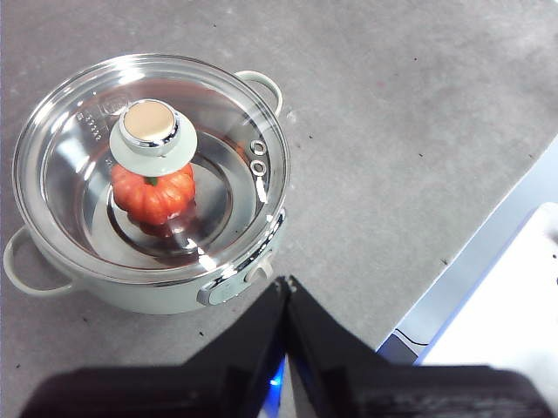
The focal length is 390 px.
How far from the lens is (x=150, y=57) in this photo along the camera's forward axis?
16.23 inches

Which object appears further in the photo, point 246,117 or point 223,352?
point 246,117

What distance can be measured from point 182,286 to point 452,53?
1.964ft

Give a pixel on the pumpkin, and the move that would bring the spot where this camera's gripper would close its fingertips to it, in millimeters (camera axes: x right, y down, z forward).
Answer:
(153, 193), offset (-129, -42, 254)

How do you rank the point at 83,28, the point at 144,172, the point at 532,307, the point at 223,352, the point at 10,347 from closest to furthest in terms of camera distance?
the point at 223,352, the point at 144,172, the point at 10,347, the point at 532,307, the point at 83,28

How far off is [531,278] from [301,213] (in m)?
0.316

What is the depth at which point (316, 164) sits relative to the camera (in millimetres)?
550

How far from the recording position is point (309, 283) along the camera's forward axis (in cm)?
48.2

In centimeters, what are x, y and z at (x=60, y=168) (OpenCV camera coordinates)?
(-21.3, -3.9, 37.7)

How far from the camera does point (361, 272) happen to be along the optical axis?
1.630 feet

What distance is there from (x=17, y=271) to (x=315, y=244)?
34.2 centimetres

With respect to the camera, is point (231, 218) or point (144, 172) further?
point (231, 218)

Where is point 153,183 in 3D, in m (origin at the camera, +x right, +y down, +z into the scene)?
(-0.127, -0.025, 0.381)

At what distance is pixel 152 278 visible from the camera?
0.325 m

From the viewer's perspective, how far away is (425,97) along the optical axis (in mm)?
625

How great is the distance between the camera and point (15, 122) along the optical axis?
0.507 meters

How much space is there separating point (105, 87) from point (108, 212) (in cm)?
13.3

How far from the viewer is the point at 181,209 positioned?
0.408m

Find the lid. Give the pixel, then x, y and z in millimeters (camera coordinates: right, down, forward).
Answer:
(153,165), at (-111, -37, 334)
